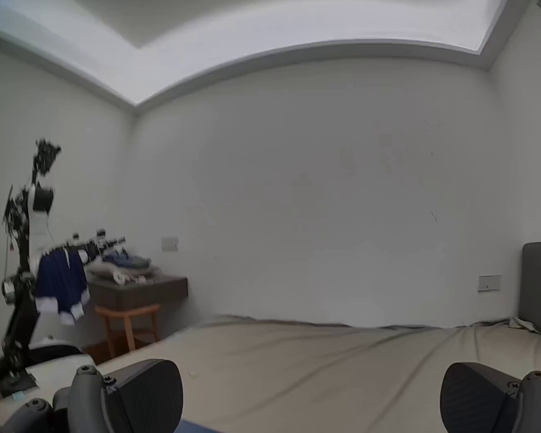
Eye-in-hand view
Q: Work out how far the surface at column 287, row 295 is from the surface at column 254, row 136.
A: approx. 1.08 m
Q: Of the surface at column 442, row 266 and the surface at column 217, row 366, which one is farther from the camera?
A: the surface at column 442, row 266
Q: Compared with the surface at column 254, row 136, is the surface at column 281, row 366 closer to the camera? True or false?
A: true
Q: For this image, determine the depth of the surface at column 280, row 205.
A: approx. 1.42 m
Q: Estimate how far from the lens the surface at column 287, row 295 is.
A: approx. 1.33 m
